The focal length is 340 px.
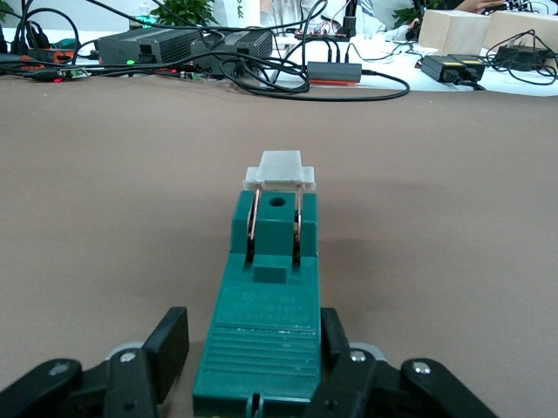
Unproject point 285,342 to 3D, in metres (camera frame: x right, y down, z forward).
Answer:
(0.001, 0.049, 0.126)

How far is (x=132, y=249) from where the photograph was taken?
0.697 ft

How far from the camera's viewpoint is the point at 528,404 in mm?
137

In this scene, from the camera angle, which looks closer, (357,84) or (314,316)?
(314,316)

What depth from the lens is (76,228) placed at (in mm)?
229

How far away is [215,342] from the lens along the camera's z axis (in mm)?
127

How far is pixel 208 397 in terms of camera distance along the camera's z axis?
0.111 metres

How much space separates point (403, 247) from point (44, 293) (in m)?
0.212

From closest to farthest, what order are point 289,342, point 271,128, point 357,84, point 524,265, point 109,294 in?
point 289,342 → point 109,294 → point 524,265 → point 271,128 → point 357,84

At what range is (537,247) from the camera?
219mm

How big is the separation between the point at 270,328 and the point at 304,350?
0.051 feet

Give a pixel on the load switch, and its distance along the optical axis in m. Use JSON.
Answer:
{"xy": [266, 292], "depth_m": 0.145}

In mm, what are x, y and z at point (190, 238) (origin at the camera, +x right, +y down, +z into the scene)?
(-60, 17, 223)

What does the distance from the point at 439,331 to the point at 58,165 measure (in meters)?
0.331

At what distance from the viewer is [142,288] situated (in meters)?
0.186

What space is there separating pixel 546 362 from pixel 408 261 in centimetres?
7.9

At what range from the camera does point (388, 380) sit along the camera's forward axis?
107 millimetres

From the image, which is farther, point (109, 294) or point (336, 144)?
point (336, 144)
